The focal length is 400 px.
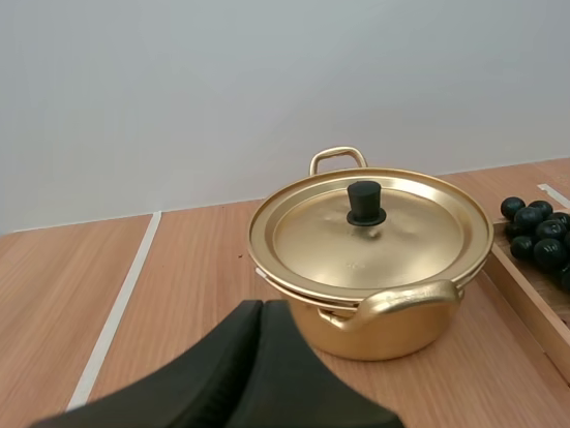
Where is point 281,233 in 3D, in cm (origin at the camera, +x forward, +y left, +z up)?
(29.7, 0.2, -1.4)

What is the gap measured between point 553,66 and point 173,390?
1.733ft

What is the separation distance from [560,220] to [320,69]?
0.271 meters

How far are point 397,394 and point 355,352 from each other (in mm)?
37

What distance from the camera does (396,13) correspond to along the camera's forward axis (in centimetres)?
40.4

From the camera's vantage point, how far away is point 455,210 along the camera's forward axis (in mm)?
291

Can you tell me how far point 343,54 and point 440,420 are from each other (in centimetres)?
35.0

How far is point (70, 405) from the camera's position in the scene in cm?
27.5

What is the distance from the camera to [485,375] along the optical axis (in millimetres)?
247

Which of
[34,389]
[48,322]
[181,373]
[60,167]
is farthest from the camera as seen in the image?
[60,167]

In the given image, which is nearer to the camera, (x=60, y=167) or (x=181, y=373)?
(x=181, y=373)

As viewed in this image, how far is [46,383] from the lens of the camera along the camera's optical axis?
0.973 ft

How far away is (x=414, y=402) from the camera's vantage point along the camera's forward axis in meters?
0.239

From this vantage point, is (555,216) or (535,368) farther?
(555,216)

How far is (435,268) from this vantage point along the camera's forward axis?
23.7cm

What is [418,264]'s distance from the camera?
0.241 m

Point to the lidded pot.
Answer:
(387, 322)

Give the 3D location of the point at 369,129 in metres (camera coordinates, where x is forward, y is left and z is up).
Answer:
(0.466, -0.099, 0.098)
